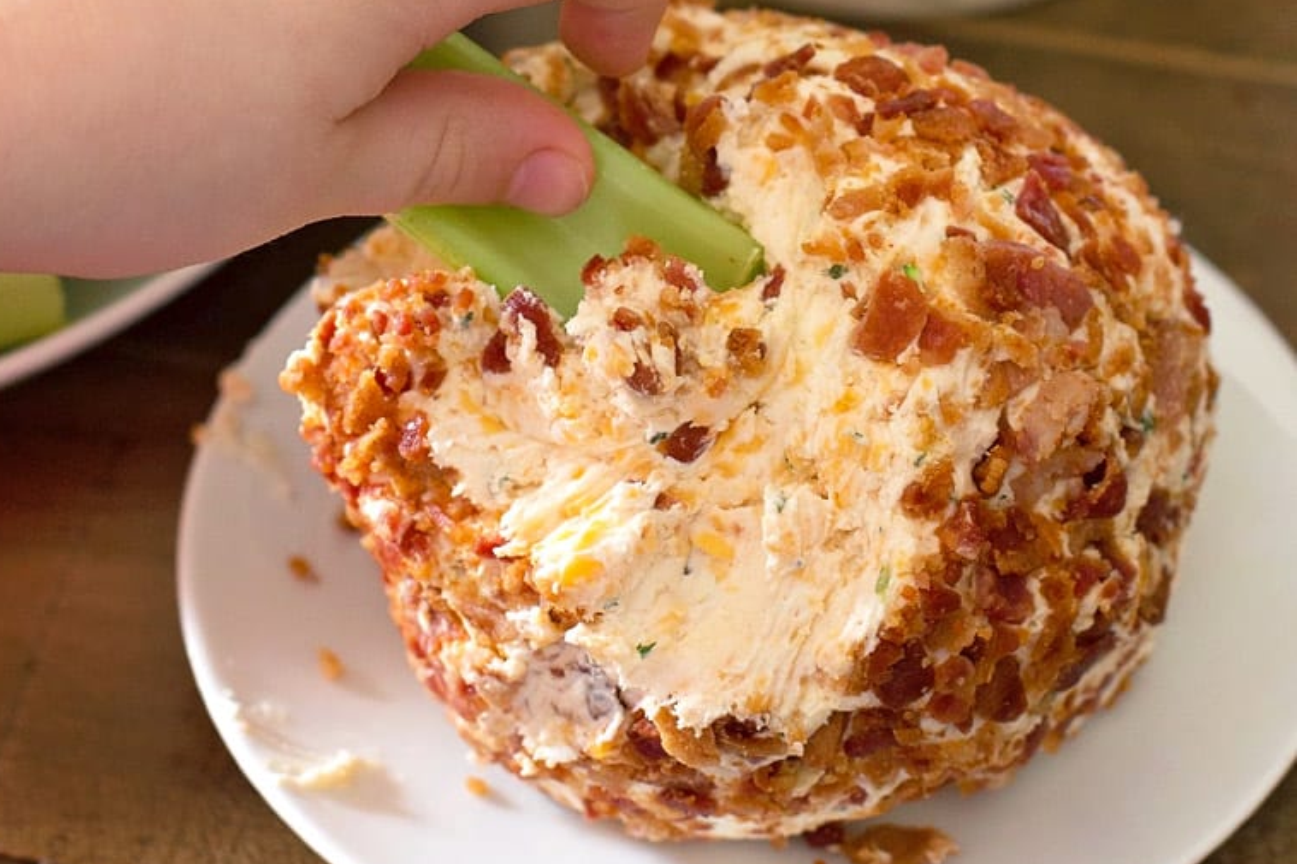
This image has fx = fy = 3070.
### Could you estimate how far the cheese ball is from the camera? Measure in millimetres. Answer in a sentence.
Along the camera's viewing axis, the cheese ball is 385 mm out.

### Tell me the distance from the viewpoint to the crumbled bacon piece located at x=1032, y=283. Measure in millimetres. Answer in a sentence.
The crumbled bacon piece located at x=1032, y=283 sits 387 mm from the camera.

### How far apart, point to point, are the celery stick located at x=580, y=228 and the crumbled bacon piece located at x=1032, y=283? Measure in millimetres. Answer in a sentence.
The vector from the celery stick located at x=580, y=228 to the crumbled bacon piece located at x=1032, y=283 has a length of 57 mm.

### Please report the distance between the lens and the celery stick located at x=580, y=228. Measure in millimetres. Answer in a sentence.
Along the camera's viewing axis, the celery stick located at x=580, y=228 is 393 mm out.

